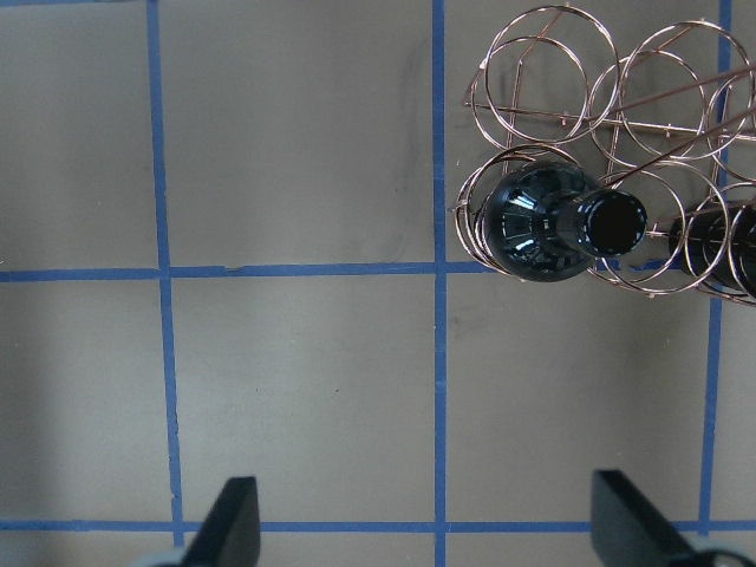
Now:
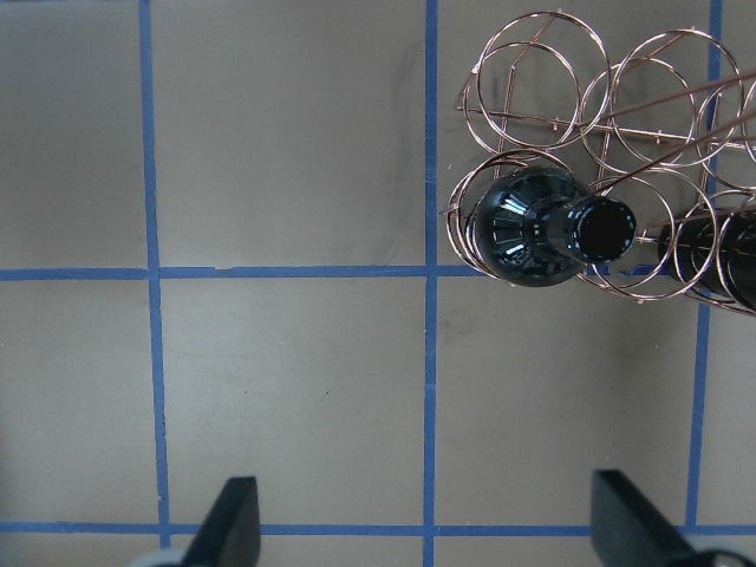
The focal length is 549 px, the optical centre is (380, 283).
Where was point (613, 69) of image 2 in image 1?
[622, 62]
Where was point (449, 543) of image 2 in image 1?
[461, 540]
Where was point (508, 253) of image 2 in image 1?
[518, 248]
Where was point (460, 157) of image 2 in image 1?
[468, 153]
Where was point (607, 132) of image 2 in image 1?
[616, 126]
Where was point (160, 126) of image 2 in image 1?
[168, 127]
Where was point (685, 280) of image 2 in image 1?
[697, 274]
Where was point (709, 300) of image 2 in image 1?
[721, 294]
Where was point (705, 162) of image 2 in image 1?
[716, 155]
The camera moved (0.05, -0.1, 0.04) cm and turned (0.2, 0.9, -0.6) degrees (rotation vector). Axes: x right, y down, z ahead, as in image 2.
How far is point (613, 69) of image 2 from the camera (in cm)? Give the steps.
Same point in image 1: (622, 62)
Lens distortion: small
Without the rotation = (622, 62) rotated by (-0.2, -0.9, 0.6) degrees = (614, 68)
Parallax in x = 614 - 613 = 1 px, too small to triangulate
Estimated depth ≈ 46.3 cm
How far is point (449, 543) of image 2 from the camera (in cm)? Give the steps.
Same point in image 1: (461, 540)
Lens distortion: small
Without the rotation = (461, 540) rotated by (-0.2, -0.9, 0.6) degrees = (450, 543)
Parallax in x = 450 - 449 = 1 px, too small to triangulate
Estimated depth ≈ 50.5 cm
